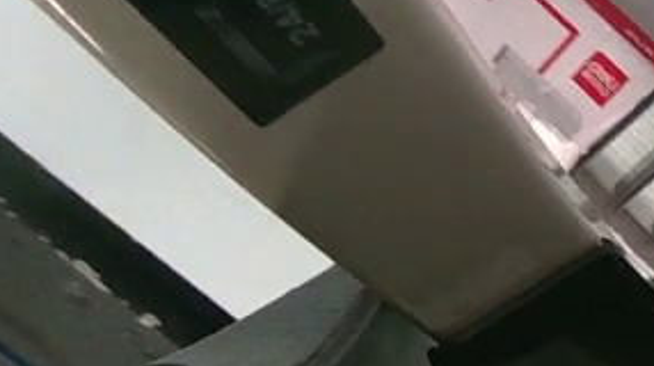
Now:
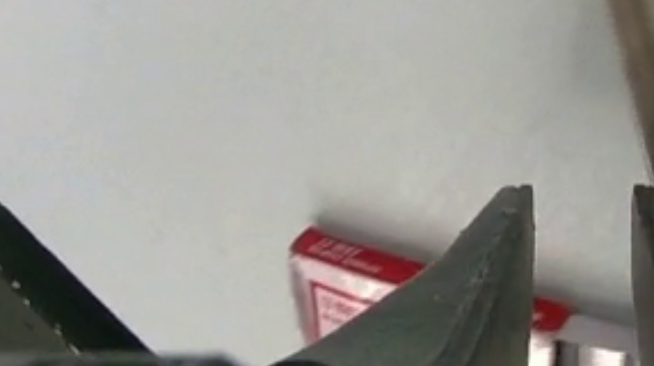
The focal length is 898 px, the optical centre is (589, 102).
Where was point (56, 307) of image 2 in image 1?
[42, 215]
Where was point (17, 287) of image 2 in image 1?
[3, 200]
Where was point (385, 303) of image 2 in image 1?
on the gripper
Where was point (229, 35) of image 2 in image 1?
out of view
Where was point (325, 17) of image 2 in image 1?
out of view
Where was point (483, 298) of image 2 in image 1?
on the gripper
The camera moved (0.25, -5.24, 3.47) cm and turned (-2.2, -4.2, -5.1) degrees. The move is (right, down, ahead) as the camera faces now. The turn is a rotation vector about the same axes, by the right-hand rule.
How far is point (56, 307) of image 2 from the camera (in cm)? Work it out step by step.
Same point in image 1: (42, 215)
Lens distortion: too large to triangulate
Depth by eye ~ 27.1 cm
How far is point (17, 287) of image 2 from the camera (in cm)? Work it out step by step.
Same point in image 1: (3, 200)
Lens distortion: too large to triangulate
Depth by eye ~ 27.3 cm
